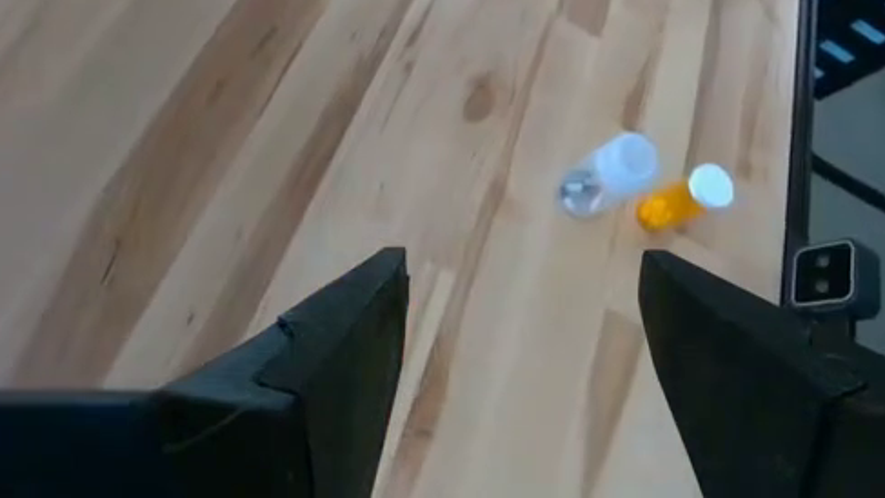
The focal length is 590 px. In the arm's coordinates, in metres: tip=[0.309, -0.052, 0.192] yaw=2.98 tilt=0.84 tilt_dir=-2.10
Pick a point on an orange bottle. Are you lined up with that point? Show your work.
Orange bottle: at (678, 199)
Going straight down, the gripper lands at: (343, 376)
Gap right in the image ≈ 0.185 m
Gap up in the image ≈ 0.104 m
Image right, in the arm's axes = (cos(yaw), sin(yaw)) = (cos(2.98), sin(2.98)) = (-0.987, 0.161)
Image up, in the arm's axes = (-sin(yaw), cos(yaw)) = (-0.161, -0.987)
Move = gap right × image right + gap up × image up = 0.185 × (-0.987, 0.161) + 0.104 × (-0.161, -0.987) = (-0.199, -0.073) m
Target = tip + move = (0.309, -0.052) + (-0.199, -0.073) = (0.110, -0.125) m
Length of the move = √((-0.199)² + (-0.073)²) = 0.212 m
Lined up (within 0.02 m)? 0.212 ≥ 0.02, so no
